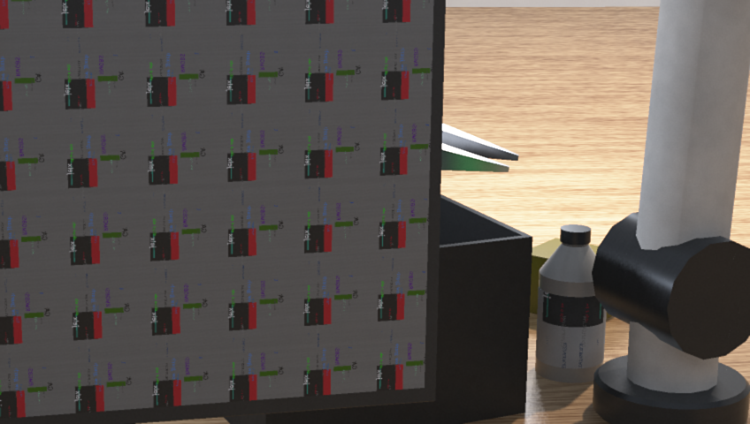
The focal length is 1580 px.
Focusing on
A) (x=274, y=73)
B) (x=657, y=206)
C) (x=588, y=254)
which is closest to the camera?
(x=274, y=73)

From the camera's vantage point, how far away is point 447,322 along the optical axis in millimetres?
1409

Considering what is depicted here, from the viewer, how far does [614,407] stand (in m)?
1.431

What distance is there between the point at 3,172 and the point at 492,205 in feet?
4.086

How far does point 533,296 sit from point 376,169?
2.178ft

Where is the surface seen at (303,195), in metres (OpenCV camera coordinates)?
(-0.050, -0.012, 1.118)

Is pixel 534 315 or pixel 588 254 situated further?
pixel 534 315

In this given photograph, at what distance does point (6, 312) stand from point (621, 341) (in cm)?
78.1

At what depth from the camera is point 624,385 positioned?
1444 mm

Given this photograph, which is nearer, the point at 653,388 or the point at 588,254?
the point at 653,388

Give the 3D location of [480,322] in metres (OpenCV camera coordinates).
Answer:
(0.095, 0.100, 1.424)

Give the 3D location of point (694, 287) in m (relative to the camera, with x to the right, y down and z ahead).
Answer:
(0.279, 0.066, 1.378)

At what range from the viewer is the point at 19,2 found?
1038 mm

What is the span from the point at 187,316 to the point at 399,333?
157mm

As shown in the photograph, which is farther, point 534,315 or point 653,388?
point 534,315

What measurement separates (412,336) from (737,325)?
38.4cm

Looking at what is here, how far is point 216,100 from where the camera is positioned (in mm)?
1086

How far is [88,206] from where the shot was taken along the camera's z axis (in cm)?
108.3

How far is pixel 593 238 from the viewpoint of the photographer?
6.805ft

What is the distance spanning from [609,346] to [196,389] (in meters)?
0.641

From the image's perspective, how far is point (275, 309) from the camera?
1.133 metres

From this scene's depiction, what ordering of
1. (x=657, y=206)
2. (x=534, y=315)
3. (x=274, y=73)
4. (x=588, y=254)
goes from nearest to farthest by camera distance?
(x=274, y=73) → (x=657, y=206) → (x=588, y=254) → (x=534, y=315)

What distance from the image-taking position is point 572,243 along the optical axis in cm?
153.3
